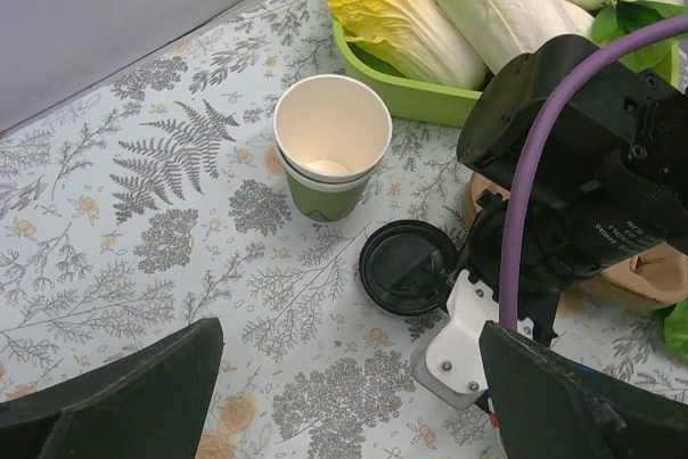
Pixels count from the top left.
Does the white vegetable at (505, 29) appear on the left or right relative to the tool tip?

right

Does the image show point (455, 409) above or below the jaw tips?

below

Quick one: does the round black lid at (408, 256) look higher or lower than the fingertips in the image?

higher

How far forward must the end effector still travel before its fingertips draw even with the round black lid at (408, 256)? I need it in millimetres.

208 millimetres

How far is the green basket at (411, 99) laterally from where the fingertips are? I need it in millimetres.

right: 54 millimetres

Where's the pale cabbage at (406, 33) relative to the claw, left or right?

right

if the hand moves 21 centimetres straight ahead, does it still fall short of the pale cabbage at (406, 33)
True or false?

true

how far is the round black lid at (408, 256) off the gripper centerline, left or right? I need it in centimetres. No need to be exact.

right: 5 centimetres

